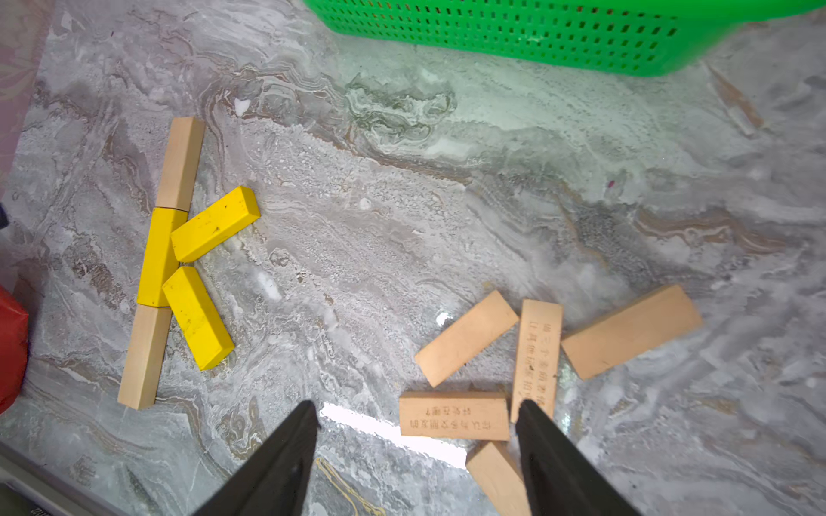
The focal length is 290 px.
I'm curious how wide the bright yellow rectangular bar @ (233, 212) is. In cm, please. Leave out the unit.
3.3
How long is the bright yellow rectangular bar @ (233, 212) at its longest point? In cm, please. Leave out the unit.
9.4
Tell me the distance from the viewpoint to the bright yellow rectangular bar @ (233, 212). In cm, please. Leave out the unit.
26.6
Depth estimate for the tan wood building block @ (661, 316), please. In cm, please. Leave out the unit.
17.2
